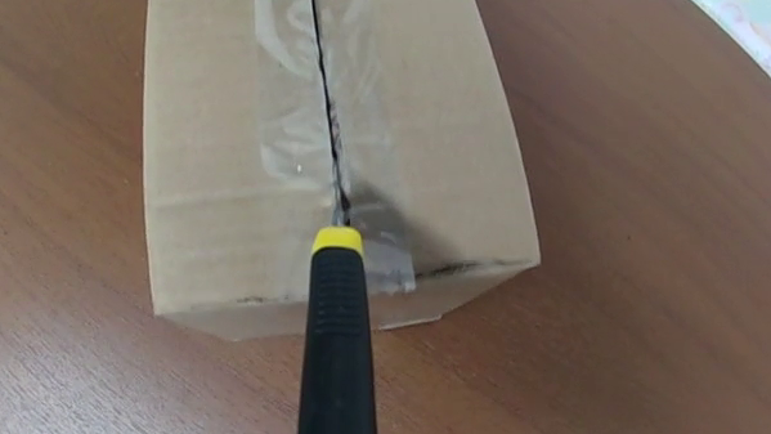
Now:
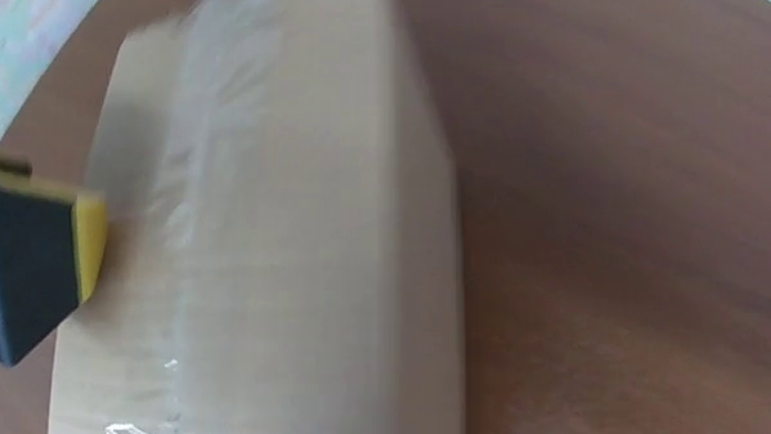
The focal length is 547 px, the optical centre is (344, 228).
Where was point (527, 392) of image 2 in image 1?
hidden
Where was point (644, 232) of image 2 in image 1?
hidden
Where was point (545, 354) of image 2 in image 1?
hidden
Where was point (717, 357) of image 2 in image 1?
[543, 164]
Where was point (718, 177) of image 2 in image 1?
[554, 43]
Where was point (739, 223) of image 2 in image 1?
[568, 77]
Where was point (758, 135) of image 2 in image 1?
[593, 27]
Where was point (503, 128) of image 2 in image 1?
out of view
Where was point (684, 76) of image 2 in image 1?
out of view
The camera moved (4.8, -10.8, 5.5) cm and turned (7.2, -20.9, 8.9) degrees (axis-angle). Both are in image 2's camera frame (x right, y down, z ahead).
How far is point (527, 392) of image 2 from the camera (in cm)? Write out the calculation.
In image 1: hidden, so can't triangulate
Estimated depth ≈ 27.5 cm
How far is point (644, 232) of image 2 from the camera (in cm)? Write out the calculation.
In image 1: hidden, so can't triangulate
Estimated depth ≈ 28.5 cm
